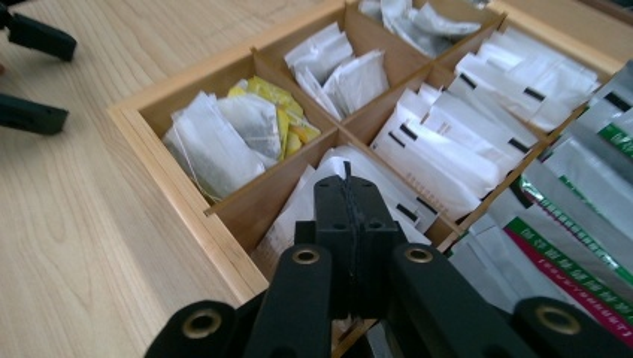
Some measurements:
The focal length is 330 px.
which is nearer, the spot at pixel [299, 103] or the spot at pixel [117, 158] the spot at pixel [299, 103]
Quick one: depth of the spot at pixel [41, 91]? around 25.6 cm
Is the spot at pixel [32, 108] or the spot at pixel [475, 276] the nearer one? the spot at pixel [475, 276]
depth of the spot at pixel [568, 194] around 13.0 cm
